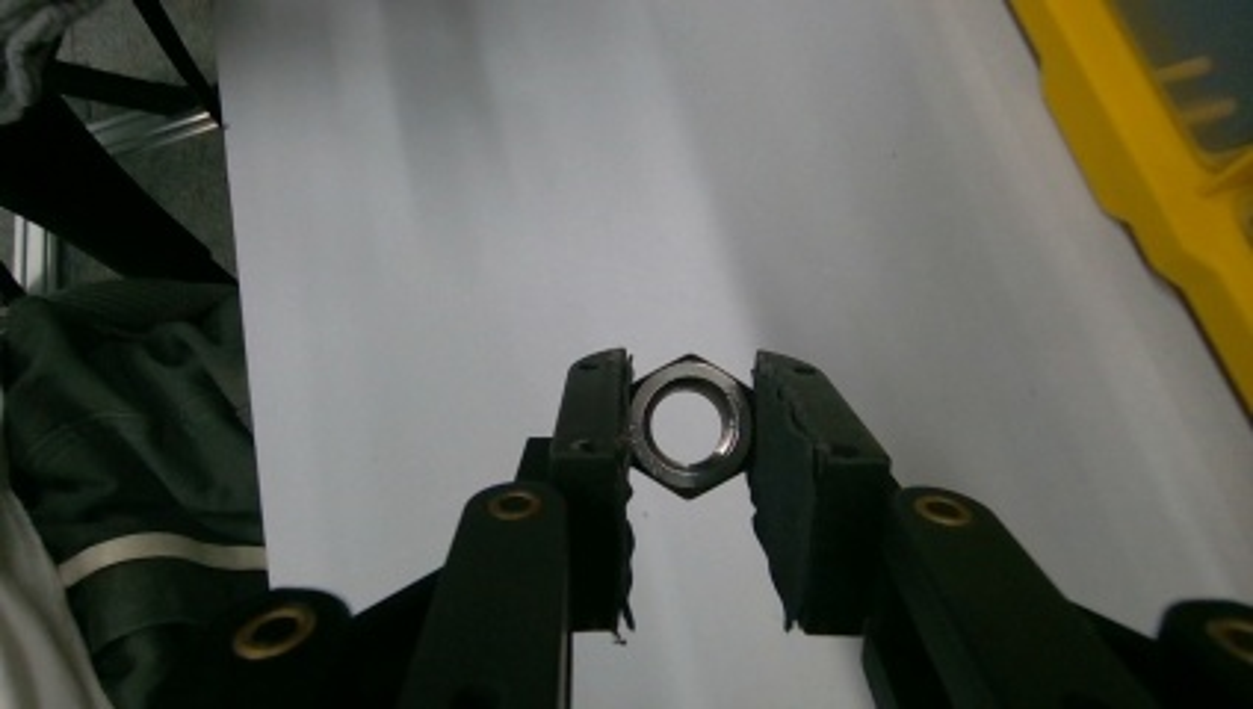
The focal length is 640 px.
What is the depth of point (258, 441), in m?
0.233
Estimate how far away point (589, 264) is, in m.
0.236
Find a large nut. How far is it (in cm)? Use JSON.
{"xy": [690, 376], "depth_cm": 9.8}
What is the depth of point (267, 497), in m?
0.227
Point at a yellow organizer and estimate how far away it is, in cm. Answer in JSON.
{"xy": [1171, 184], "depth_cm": 18.6}
